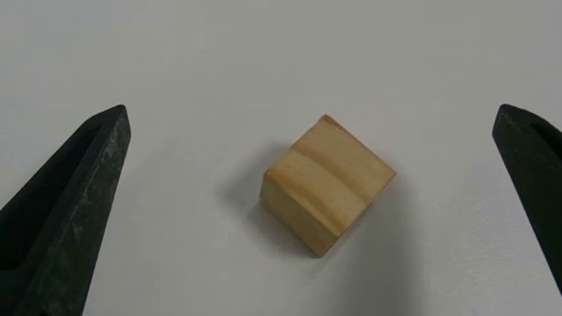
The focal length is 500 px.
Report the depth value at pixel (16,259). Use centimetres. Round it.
About 8 centimeters from the camera.
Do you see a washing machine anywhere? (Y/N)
N
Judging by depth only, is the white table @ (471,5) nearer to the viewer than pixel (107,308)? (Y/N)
N
